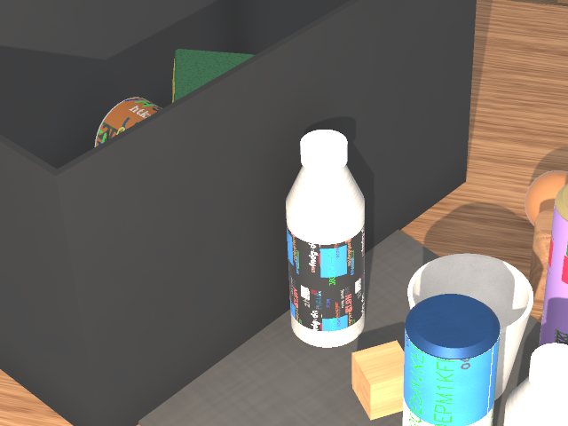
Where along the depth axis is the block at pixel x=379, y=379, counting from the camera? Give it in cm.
86.3 cm.

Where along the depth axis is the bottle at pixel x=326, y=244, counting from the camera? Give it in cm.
87.6 cm.

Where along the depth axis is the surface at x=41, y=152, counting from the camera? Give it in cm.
108.0 cm.

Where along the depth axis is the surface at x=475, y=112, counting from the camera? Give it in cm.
115.7 cm.

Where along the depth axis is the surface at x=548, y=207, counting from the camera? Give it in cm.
99.2 cm.

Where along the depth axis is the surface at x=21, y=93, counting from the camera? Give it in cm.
103.9 cm.

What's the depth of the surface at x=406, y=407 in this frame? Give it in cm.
78.6 cm.

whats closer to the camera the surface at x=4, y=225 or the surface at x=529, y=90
The surface at x=4, y=225.

